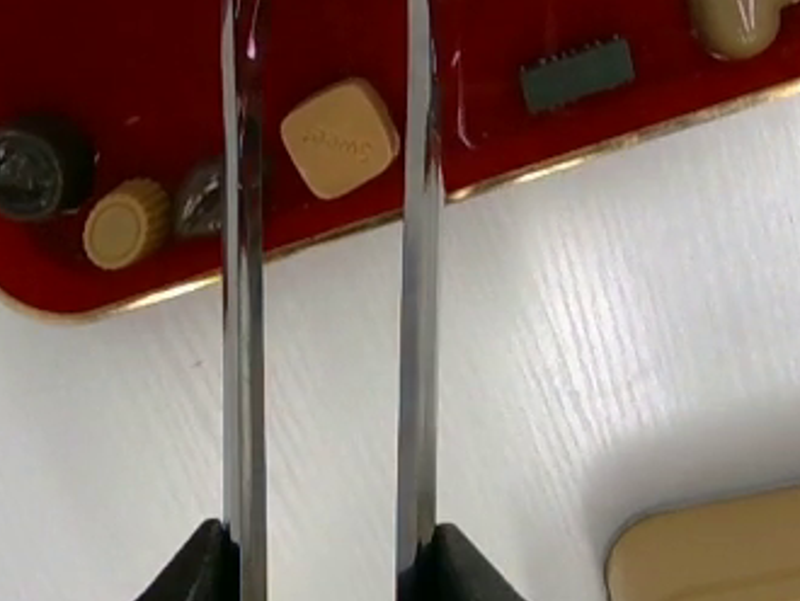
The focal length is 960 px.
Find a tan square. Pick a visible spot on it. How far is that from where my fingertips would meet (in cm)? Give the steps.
Where the fingertips would meet: at (329, 548), depth ≈ 14.9 cm
Tan square: at (340, 134), depth ≈ 23.5 cm
Ahead = object depth - fingertip depth = 23.5 - 14.9 = 8.6 cm
Right of the fingertips ≈ 0.1 cm
Down from the fingertips ≈ -9.2 cm
Straight-line distance = √(ahead² + right² + down²) = √(8.6² + 0.1² + (-9.2)²) = 12.6 cm
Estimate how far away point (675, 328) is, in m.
0.255
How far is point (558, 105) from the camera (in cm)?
23.1
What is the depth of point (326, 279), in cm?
26.3
